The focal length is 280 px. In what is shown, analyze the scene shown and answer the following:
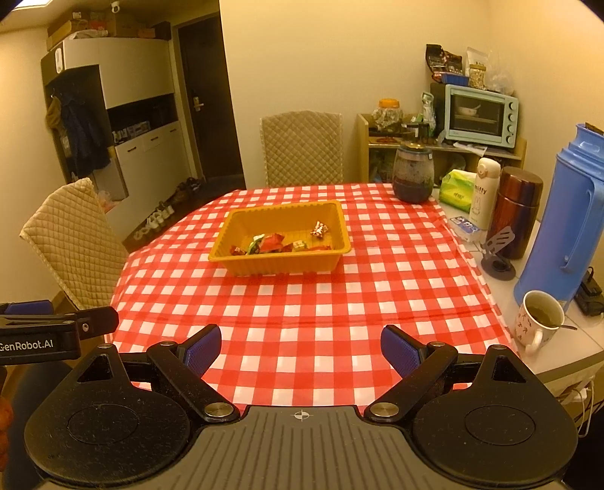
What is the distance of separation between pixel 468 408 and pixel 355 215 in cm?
72.1

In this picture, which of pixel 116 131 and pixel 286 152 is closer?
pixel 286 152

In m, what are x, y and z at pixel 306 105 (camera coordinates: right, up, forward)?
(0.031, 0.908, 1.473)

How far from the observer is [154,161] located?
2.542 meters

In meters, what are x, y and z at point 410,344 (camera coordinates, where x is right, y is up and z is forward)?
(0.043, -0.033, 0.101)

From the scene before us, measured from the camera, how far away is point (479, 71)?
978mm

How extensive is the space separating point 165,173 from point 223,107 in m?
1.056

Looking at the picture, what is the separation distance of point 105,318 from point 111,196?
2.618 metres

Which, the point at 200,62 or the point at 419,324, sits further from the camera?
the point at 200,62

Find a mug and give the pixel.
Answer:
[538,320]

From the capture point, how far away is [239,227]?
68.9cm

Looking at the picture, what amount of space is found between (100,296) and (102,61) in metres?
2.128

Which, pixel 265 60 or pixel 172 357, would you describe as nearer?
pixel 172 357

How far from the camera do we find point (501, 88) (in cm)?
100.5

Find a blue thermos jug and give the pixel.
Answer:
(566, 234)

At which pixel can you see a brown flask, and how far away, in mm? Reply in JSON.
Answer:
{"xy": [519, 210], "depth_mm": 475}

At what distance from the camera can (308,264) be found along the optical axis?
0.549 metres

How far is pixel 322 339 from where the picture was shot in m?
0.430

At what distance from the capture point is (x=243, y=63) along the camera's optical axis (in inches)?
53.05

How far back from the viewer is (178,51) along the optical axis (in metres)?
2.467
